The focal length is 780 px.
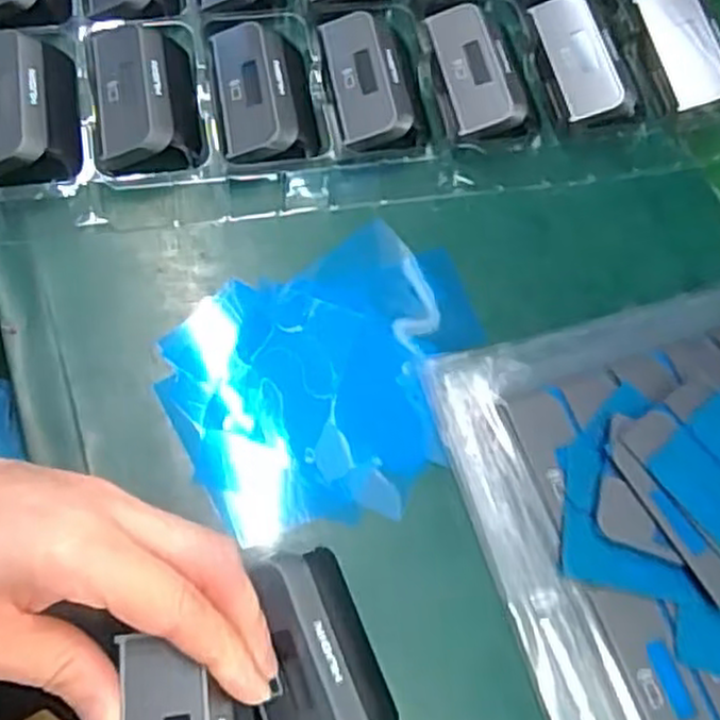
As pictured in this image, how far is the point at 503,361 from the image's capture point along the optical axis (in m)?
0.352

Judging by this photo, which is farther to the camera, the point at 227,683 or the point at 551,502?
the point at 551,502

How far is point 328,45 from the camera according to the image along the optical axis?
385mm

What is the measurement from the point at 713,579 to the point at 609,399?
7.4 centimetres

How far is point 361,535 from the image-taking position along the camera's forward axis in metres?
0.329

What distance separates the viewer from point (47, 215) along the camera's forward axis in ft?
1.138

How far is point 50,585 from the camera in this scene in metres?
0.224

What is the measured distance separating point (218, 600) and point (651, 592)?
6.67 inches

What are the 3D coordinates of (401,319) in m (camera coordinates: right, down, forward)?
(0.018, -0.019, 0.358)

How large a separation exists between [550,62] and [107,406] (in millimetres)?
287

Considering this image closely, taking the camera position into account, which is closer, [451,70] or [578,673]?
[578,673]

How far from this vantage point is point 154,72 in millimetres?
354

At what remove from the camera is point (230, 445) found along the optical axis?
33.2cm

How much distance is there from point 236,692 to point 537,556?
0.134 m

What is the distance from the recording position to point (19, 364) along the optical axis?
32.5cm

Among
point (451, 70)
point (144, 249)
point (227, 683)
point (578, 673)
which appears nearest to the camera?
point (227, 683)

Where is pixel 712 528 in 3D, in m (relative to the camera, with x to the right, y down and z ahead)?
(0.134, 0.063, 0.328)

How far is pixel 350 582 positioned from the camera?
0.323 meters

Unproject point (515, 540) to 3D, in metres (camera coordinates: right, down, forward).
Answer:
(0.060, 0.070, 0.331)

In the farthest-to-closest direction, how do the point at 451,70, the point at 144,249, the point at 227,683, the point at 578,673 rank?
1. the point at 451,70
2. the point at 144,249
3. the point at 578,673
4. the point at 227,683

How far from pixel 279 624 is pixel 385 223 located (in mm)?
186

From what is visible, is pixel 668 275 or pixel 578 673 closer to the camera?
pixel 578 673

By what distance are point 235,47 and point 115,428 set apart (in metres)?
0.196
